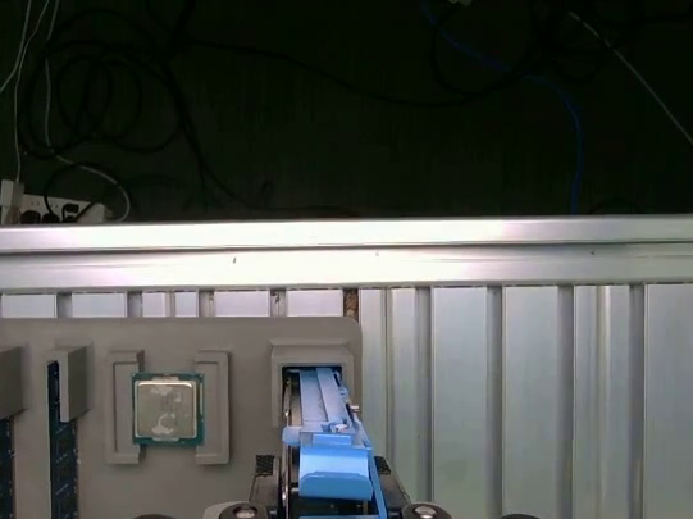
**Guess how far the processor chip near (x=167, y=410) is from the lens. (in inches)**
About 10.3 inches

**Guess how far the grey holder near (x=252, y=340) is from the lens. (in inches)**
About 10.8 inches

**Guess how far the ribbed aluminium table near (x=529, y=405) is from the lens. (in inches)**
About 11.1 inches

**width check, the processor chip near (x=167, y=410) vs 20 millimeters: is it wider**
Yes

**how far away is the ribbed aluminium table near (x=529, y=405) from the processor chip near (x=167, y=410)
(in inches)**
About 7.8 inches

